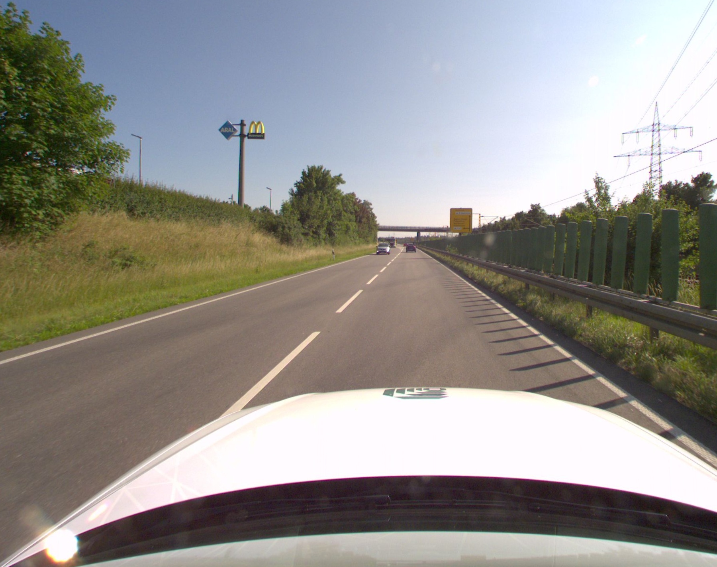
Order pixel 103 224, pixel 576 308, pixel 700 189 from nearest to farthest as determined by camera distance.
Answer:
1. pixel 576 308
2. pixel 103 224
3. pixel 700 189

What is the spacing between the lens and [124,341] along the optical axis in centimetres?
686

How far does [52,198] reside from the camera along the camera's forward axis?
12.5 meters

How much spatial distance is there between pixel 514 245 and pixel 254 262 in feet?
42.3

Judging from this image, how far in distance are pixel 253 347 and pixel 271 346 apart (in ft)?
0.87

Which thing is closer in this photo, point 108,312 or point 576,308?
point 576,308

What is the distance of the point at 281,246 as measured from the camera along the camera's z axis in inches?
1262

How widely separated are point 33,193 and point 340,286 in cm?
896

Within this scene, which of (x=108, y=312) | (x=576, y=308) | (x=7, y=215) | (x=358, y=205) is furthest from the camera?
(x=358, y=205)

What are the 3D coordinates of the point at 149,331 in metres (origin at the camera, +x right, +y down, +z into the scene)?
(-3.61, 0.80, 7.54)

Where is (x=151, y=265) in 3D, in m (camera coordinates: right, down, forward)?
(-7.35, -0.73, 15.24)

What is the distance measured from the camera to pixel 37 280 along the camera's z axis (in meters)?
11.3

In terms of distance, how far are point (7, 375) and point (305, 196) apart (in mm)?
36156

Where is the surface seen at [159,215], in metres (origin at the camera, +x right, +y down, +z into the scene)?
(-10.72, -3.83, 22.69)

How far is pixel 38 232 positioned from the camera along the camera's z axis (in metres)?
12.6

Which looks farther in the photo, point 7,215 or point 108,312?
point 7,215

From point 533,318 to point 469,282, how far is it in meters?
6.91

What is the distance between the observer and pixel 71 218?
52.6 feet

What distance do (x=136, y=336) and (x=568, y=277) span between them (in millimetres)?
8351

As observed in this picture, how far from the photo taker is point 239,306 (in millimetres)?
10054

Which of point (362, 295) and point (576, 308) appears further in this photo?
point (362, 295)

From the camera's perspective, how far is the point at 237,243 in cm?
2528

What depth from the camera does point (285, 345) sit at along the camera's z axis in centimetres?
614
